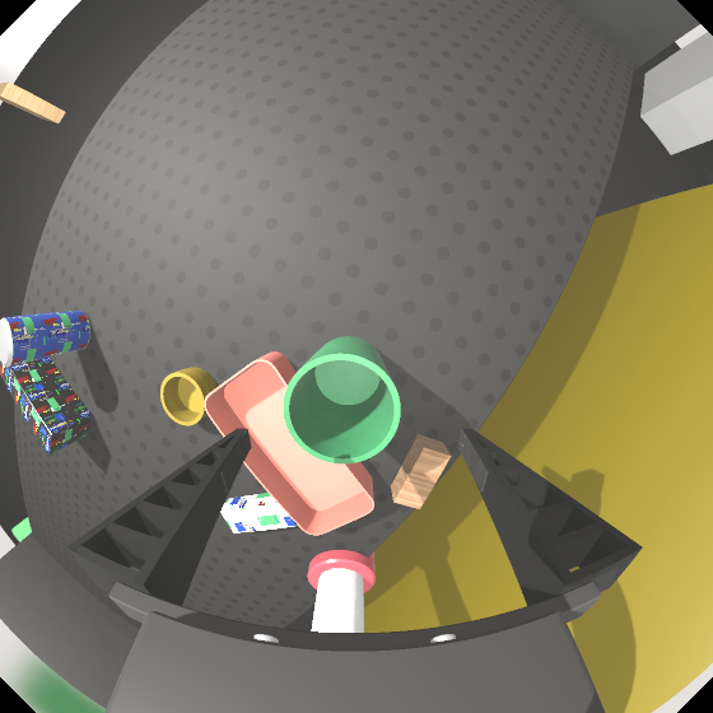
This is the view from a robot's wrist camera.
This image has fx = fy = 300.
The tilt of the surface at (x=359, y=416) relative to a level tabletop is 89 degrees.
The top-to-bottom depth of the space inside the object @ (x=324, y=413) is 4.1 in.
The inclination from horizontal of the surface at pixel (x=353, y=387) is 0 degrees.
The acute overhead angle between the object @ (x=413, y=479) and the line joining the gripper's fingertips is 68 degrees.
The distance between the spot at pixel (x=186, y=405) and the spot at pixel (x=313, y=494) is 6.8 in.
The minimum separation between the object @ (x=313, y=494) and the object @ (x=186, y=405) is 0.2 in.
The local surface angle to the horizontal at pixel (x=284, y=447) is 0 degrees.
